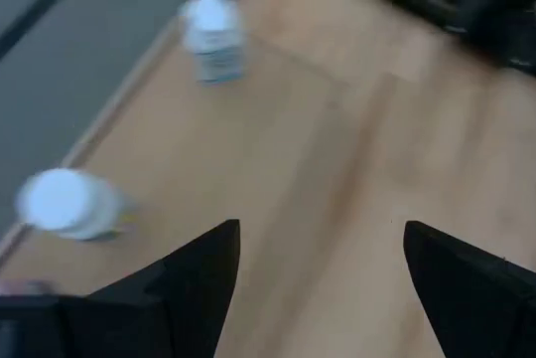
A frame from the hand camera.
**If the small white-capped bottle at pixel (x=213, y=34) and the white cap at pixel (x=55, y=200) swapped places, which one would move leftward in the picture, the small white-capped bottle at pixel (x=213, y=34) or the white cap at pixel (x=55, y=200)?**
the small white-capped bottle

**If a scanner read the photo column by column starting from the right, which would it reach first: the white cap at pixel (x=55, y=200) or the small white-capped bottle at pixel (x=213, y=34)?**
the small white-capped bottle

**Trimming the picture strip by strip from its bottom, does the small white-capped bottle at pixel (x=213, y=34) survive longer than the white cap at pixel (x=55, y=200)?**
yes

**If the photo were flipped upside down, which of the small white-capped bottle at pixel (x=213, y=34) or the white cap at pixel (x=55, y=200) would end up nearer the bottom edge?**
the small white-capped bottle

